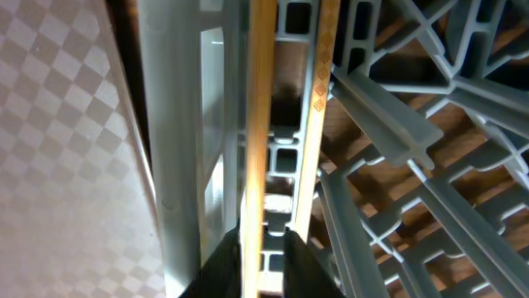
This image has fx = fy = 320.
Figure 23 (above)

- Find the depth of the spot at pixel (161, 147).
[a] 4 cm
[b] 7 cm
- b
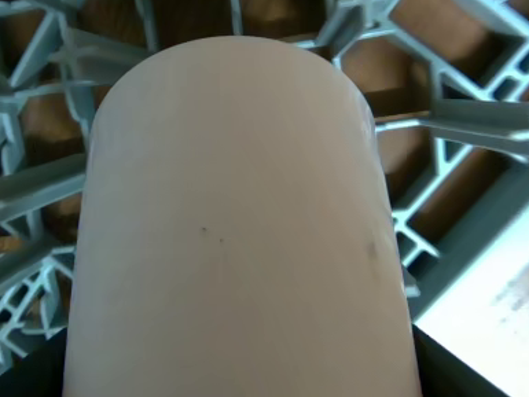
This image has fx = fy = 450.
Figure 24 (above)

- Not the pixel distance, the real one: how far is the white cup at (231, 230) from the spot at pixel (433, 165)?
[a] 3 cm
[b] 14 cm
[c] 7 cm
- b
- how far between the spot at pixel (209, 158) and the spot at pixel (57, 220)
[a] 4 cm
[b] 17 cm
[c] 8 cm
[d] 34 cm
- b
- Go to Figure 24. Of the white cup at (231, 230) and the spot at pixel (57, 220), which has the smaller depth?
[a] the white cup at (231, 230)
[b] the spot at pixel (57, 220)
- a
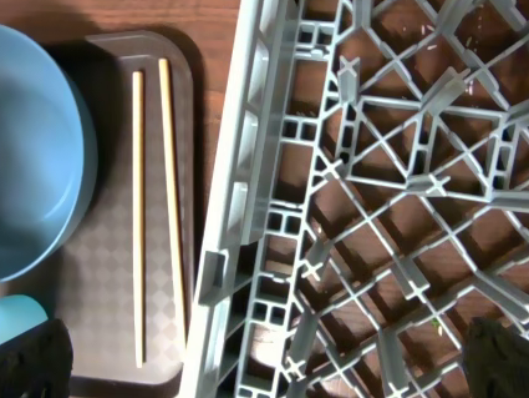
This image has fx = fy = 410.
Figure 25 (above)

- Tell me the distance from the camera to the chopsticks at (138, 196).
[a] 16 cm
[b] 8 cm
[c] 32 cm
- c
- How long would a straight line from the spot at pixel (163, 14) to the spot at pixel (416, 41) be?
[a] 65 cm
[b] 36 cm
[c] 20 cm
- c
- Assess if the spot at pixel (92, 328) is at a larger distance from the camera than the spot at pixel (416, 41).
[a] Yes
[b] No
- a
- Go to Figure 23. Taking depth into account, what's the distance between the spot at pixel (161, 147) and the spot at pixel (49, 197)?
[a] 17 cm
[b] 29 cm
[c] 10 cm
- a
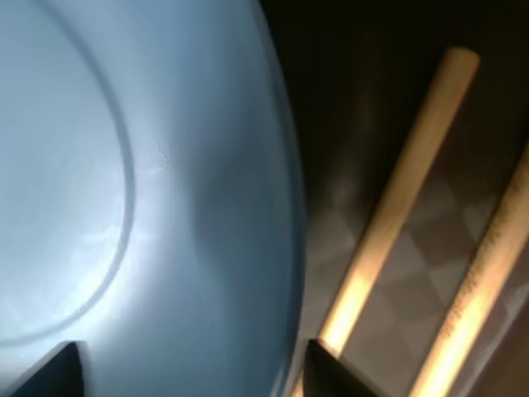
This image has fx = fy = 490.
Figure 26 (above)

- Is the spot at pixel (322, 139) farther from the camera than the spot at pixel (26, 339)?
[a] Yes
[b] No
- b
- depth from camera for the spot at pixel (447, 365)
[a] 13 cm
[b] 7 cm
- a
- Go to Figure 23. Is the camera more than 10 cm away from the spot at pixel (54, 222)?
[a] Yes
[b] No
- a
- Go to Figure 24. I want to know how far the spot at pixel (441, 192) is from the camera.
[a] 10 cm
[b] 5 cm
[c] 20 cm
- c
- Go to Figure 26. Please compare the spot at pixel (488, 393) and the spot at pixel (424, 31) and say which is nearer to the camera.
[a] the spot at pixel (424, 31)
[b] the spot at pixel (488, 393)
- a
